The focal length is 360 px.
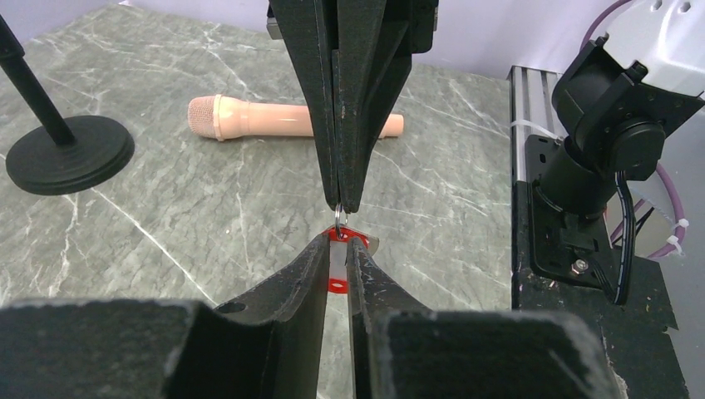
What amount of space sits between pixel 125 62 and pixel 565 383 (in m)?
0.620

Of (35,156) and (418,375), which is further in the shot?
(35,156)

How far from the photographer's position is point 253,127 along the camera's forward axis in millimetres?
389

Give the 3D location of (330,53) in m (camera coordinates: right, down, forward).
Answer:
(-0.007, -0.050, 0.121)

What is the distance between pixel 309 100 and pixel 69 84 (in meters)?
0.498

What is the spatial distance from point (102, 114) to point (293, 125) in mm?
235

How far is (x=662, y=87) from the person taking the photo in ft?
0.777

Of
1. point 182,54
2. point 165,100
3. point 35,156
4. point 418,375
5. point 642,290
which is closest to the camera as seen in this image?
point 418,375

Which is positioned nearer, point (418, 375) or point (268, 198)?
point (418, 375)

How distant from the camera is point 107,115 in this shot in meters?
0.422

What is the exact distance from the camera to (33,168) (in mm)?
338

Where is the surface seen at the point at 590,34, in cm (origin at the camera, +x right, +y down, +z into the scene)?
(34.2, -23.9, 50.7)

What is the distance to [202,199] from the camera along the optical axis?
346 mm

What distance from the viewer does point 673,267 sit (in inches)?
12.67

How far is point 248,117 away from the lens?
382 millimetres

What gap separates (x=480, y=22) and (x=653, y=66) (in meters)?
0.354

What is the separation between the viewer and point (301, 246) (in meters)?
0.316
